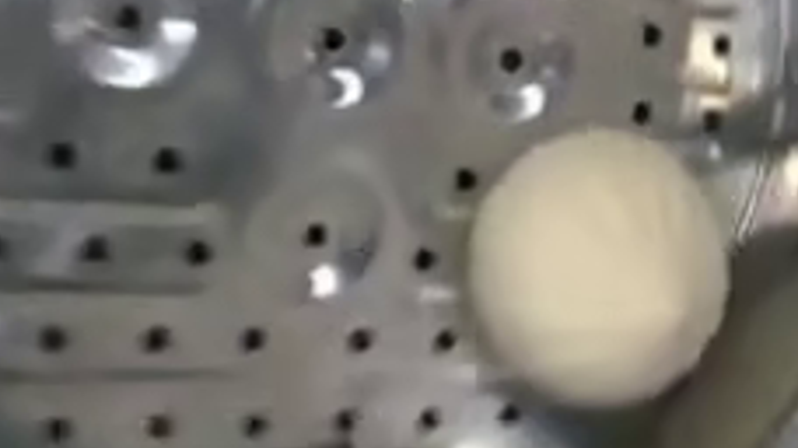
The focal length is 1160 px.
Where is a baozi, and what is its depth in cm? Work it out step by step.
Pixel: (603, 267)
Edges: (598, 131), (598, 407)
Span in pixels = 407 − 131 = 276 px
Real span ≈ 7.2 cm
Depth = focal length × real span / span in pixels = 1160 × 7.2 / 276 = 30.3 cm
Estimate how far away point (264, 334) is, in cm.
30.4
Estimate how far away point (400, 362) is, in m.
0.315
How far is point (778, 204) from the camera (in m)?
0.335
